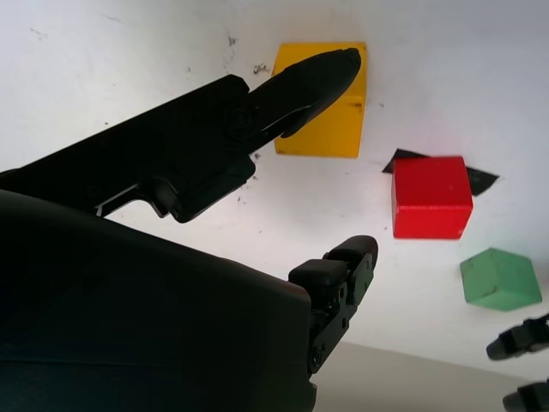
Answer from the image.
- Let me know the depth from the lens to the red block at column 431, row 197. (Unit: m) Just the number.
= 0.231
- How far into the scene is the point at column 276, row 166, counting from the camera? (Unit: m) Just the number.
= 0.290
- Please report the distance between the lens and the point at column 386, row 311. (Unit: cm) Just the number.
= 53.0
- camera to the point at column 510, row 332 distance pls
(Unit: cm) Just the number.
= 34.7
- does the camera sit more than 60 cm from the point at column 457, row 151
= no
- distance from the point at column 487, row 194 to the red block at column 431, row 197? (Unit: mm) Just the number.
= 85
